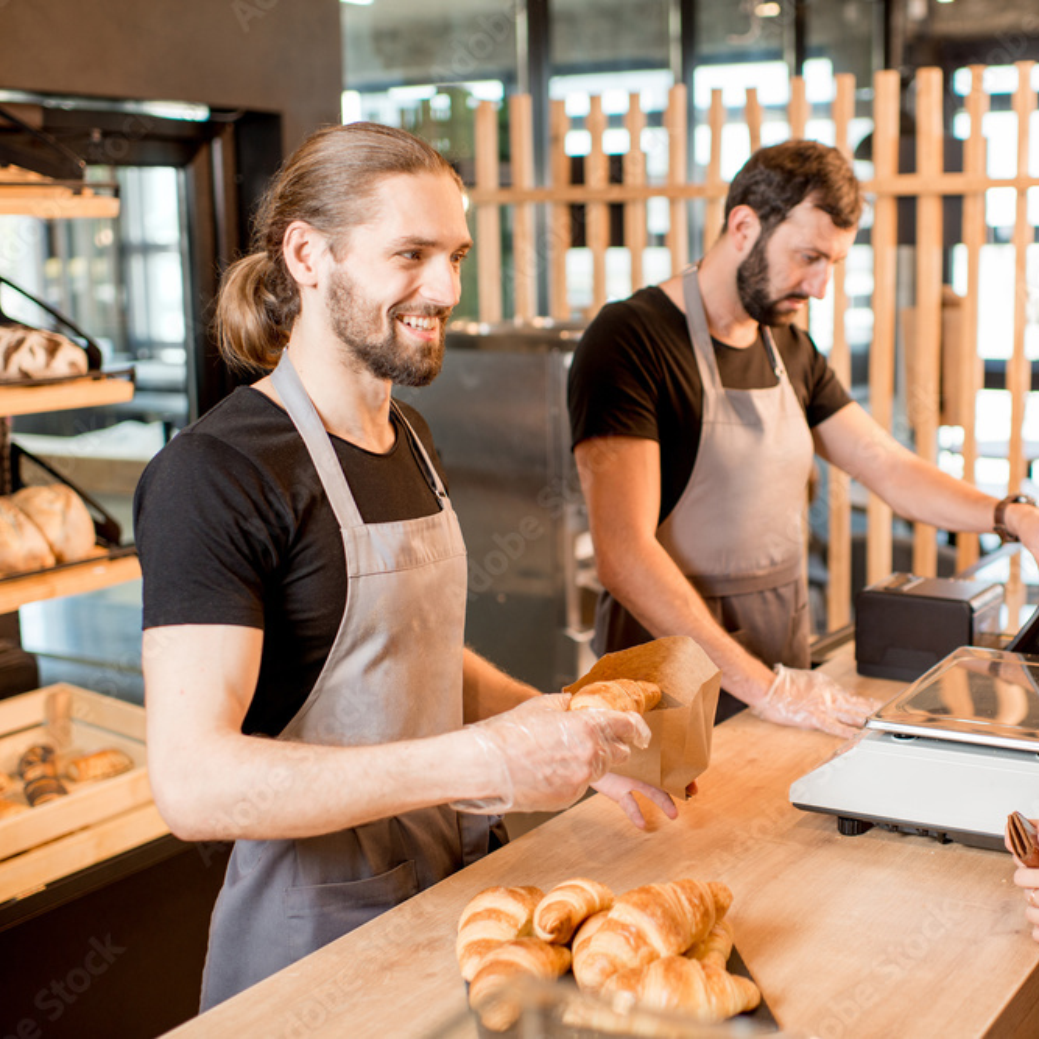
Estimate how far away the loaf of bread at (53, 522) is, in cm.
245.7
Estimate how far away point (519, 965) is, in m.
1.218
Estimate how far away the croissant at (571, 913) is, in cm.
128.5
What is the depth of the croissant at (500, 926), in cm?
130.6
